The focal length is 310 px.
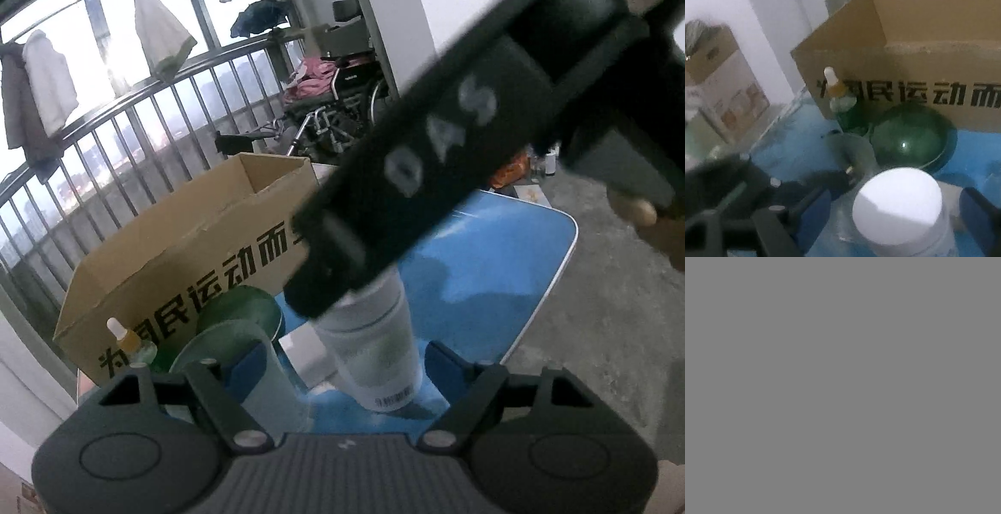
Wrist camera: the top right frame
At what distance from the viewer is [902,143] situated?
31.2 centimetres

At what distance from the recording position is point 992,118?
307 millimetres

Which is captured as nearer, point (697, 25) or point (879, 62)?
point (879, 62)

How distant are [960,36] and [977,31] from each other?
0.03 meters

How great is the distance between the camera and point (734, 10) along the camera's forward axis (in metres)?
1.30

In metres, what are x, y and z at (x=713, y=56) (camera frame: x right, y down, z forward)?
(-0.639, -0.341, 1.382)

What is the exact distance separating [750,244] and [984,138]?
304 millimetres

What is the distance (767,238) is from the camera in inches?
3.09

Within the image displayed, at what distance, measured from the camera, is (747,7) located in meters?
1.24

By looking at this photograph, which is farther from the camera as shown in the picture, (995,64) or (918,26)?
(918,26)

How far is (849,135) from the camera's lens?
371 millimetres

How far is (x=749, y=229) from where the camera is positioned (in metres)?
0.09

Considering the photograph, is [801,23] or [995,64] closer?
[995,64]

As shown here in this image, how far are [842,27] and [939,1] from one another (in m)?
0.17

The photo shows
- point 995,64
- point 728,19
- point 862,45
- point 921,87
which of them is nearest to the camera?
point 995,64

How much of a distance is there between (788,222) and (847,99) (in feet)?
0.93

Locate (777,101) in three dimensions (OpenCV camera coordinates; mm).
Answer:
(-356, -143, 1635)

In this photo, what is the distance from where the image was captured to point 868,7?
0.52 m

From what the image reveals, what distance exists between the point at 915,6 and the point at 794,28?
3.353ft

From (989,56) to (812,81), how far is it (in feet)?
0.78

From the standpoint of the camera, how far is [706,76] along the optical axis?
1.39m

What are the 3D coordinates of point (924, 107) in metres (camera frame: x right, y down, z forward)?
(0.088, -0.024, 0.330)

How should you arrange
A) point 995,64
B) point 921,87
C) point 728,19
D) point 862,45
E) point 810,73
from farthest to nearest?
1. point 728,19
2. point 862,45
3. point 810,73
4. point 921,87
5. point 995,64
